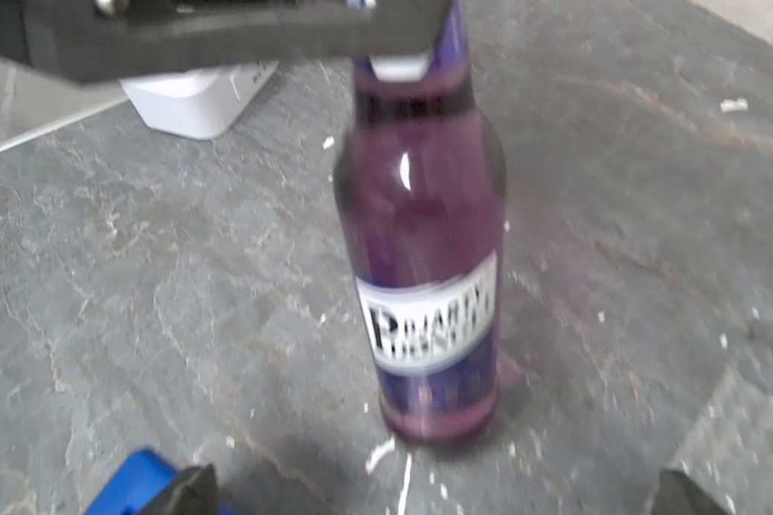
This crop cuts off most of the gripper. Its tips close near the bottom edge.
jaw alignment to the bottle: left by 0.7 centimeters; up by 3.8 centimeters
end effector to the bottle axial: 5.1 centimeters
